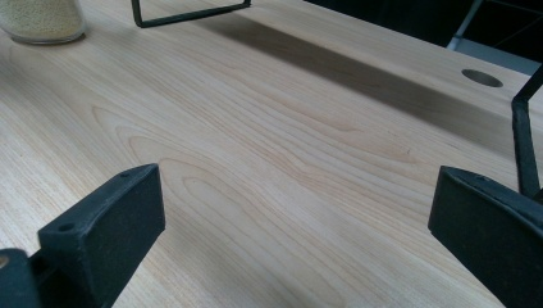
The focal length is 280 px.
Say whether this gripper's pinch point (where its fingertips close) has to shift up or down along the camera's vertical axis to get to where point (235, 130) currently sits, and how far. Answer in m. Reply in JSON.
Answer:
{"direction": "up", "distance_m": 0.031}

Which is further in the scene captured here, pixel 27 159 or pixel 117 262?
pixel 27 159

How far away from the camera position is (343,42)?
0.530 m

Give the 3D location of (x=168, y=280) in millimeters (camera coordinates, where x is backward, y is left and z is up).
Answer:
(-172, 64, -78)

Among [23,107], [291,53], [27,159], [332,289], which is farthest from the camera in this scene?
[291,53]

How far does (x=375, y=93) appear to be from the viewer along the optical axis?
397 mm

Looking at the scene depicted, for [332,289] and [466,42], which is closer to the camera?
[332,289]

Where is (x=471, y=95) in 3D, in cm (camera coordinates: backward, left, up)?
(-43.6, -31.7, 9.2)

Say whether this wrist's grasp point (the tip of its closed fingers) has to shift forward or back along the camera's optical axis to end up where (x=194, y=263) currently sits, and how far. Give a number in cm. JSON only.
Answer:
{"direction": "forward", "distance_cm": 7.0}

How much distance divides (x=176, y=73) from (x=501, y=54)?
1.467m

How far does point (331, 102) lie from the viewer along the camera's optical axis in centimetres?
36.2

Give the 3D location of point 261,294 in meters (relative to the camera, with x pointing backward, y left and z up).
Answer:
(-0.174, 0.006, -0.088)

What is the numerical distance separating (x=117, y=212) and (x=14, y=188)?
0.673 ft

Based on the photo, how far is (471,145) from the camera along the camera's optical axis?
1.088 feet

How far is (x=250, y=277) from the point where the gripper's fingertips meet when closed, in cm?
10.3

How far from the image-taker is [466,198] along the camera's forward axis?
81 mm

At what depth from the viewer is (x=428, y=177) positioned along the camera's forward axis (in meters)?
0.278

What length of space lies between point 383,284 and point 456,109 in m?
0.316

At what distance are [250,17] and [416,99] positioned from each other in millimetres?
366

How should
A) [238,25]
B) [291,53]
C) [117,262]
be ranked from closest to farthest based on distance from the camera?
1. [117,262]
2. [291,53]
3. [238,25]

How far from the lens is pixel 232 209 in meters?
0.218

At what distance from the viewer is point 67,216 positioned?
6.4 cm

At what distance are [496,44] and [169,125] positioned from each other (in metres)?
1.557

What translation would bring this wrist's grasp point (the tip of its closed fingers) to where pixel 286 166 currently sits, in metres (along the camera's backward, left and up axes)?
(-0.150, -0.005, -0.005)

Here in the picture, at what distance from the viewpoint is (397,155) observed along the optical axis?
0.297 m

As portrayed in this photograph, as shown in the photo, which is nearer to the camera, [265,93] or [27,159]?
[27,159]

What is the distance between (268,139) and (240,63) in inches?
6.81
